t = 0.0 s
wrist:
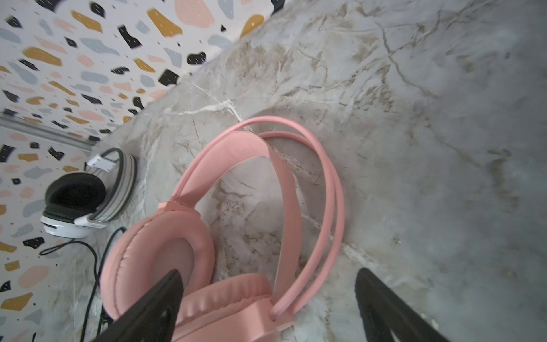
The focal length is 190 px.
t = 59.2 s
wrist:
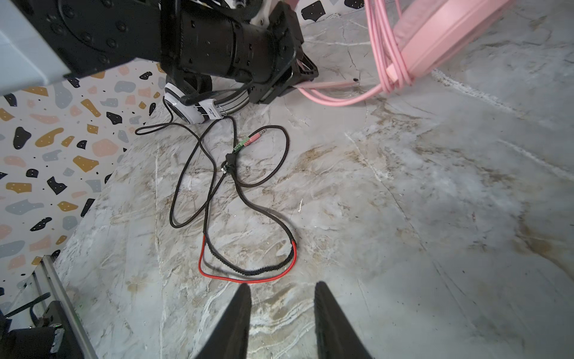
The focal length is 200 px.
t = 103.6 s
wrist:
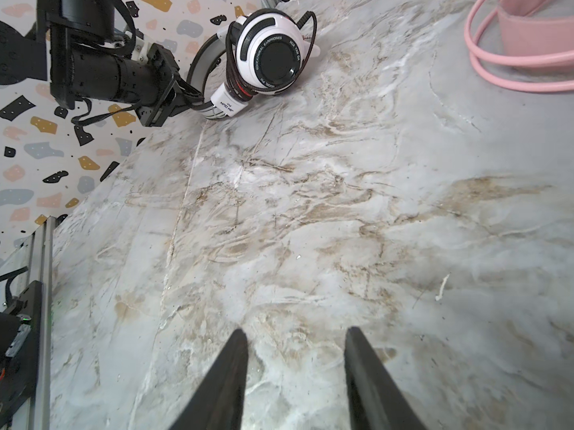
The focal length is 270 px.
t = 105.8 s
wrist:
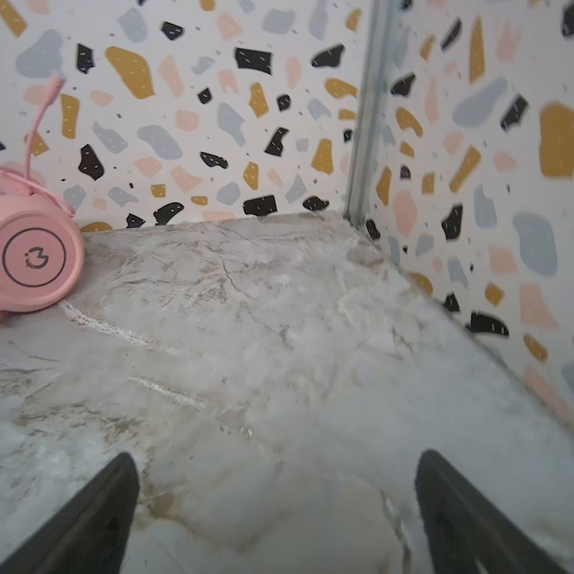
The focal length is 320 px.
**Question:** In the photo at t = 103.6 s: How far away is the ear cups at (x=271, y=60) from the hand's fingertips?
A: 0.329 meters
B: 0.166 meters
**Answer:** A

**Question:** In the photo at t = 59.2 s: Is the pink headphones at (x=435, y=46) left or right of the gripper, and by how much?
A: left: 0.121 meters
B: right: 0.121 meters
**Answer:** B

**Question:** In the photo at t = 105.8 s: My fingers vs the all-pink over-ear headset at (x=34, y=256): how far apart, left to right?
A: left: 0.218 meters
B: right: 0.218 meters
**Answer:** A

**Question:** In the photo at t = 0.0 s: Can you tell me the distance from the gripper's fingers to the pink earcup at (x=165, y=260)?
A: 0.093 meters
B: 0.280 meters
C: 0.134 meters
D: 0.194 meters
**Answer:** C

